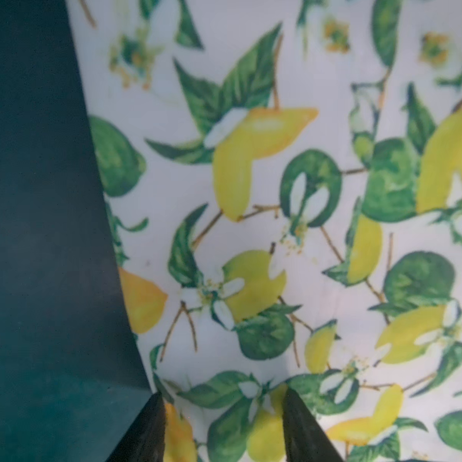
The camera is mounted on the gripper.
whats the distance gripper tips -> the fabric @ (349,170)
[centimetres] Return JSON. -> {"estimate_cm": 8.2}
